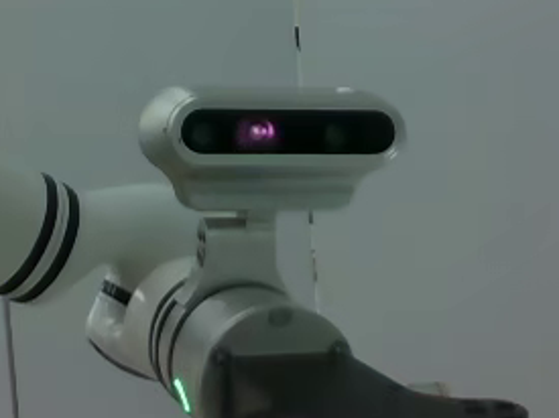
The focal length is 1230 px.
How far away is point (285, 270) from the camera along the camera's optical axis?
1509 millimetres

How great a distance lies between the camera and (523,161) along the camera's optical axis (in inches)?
57.04

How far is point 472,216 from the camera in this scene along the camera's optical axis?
1.46 meters

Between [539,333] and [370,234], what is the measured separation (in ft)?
0.73

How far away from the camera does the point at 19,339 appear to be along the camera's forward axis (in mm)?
1548

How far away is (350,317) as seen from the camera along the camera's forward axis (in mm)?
1498

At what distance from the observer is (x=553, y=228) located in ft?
4.75

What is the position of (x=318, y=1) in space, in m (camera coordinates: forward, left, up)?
(1.488, -0.047, 0.252)

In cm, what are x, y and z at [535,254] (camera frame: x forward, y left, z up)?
(145.3, -29.6, -5.3)

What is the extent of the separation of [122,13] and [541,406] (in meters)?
0.70

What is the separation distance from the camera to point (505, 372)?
1.47 m

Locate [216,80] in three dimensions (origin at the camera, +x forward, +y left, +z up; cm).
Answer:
(152.0, 7.8, 16.1)

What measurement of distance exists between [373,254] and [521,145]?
0.707 ft

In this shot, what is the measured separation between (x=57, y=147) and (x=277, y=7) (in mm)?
333

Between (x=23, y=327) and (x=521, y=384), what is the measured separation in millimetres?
613

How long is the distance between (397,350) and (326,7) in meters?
0.42

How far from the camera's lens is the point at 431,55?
1.46 metres

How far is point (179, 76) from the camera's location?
5.016 ft
